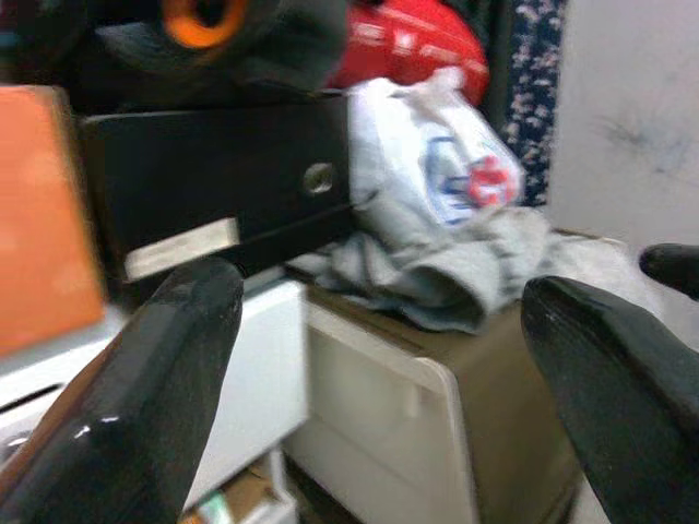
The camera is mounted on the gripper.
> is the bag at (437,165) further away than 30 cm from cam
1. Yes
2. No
1.
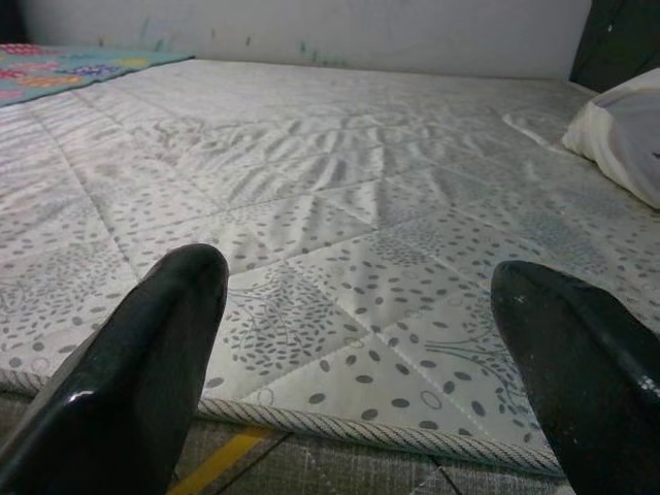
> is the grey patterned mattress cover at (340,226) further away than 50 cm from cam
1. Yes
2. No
2.
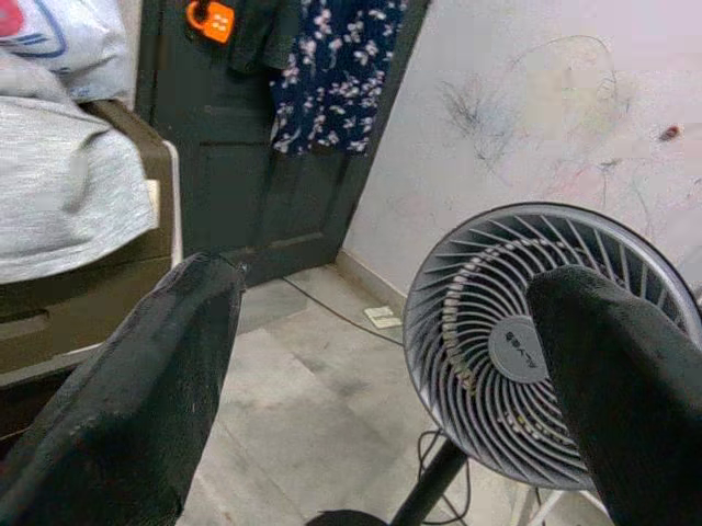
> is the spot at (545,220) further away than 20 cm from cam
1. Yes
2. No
1.
